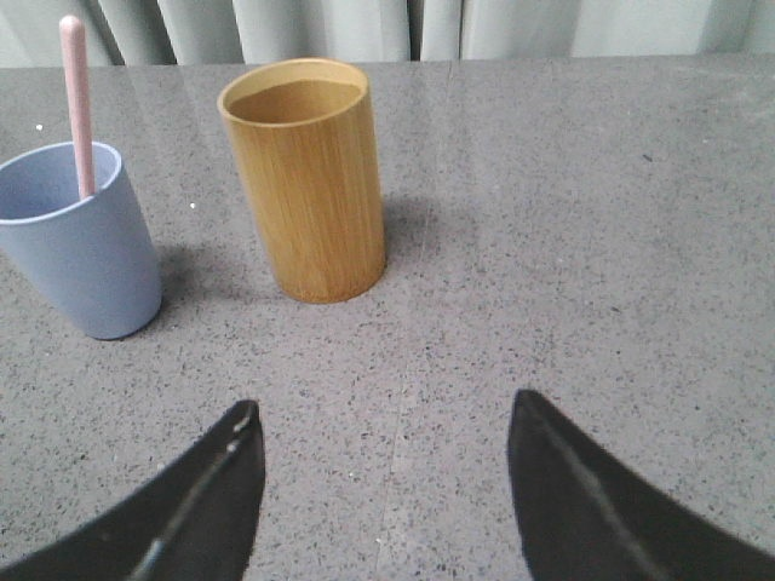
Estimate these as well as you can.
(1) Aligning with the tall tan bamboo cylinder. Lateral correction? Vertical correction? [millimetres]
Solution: Left 48 millimeters, then up 4 millimeters
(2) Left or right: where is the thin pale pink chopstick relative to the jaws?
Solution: Left
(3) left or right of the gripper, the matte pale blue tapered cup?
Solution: Left
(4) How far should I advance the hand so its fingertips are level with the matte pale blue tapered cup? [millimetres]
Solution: Around 203 millimeters
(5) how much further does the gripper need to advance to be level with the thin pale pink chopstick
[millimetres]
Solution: Around 142 millimeters
